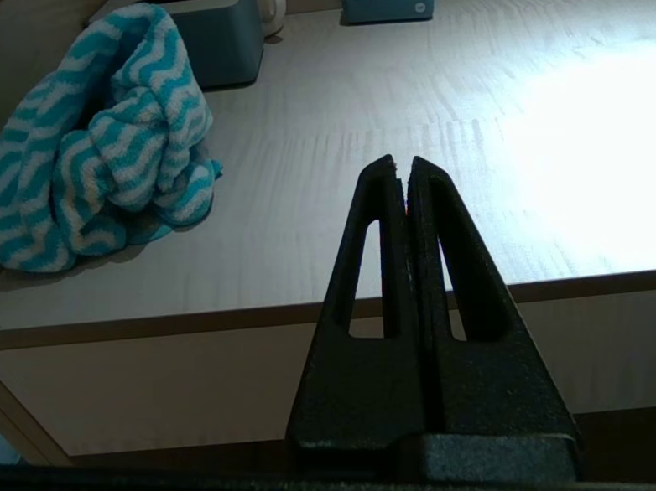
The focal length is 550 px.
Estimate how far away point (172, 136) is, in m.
0.380
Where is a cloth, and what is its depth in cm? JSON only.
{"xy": [100, 179], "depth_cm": 36.6}
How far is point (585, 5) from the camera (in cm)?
67.9
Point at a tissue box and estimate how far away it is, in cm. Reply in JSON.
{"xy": [398, 7], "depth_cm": 67.8}
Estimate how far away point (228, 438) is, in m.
0.442
